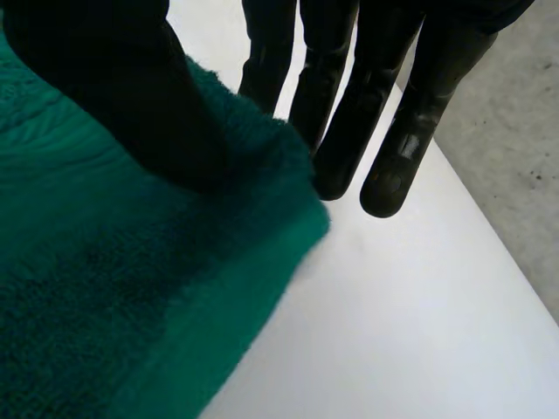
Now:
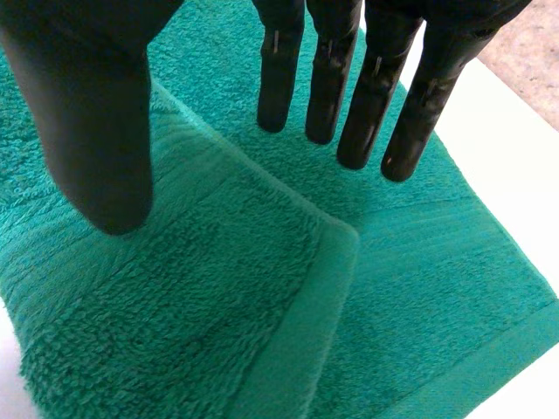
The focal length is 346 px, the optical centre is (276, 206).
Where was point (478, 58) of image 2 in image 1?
[449, 160]
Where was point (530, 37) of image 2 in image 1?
[501, 156]
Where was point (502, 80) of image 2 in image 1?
[468, 189]
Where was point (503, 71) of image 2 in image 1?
[470, 180]
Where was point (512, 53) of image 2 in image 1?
[481, 165]
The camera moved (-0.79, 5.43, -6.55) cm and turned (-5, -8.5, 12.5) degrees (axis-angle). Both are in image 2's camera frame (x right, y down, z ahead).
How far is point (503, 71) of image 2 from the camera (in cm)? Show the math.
Match in image 1: (470, 180)
Lens distortion: small
With the camera's turn undone = (470, 180) rotated by (5, 8.5, -12.5) degrees = (532, 93)
Disparity in x = 532 - 503 = 29 px
Pixels from centre = 532 - 276 = 256 px
Depth = (focal length × move right - pixels from centre × move ahead) / disparity = (346 × (-0.79) - 256 × (-6.55)) / 29 = (-273.34 - (-1676.8)) / 29 = 1403.46 / 29 = 48.4 cm
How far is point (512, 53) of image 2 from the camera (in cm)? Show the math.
Match in image 1: (481, 165)
Lens distortion: small
With the camera's turn undone = (481, 165) rotated by (5, 8.5, -12.5) degrees = (543, 73)
Disparity in x = 543 - 512 = 31 px
Pixels from centre = 543 - 276 = 267 px
Depth = (focal length × move right - pixels from centre × move ahead) / disparity = (346 × (-0.79) - 267 × (-6.55)) / 31 = (-273.34 - (-1748.85)) / 31 = 1475.51 / 31 = 47.6 cm
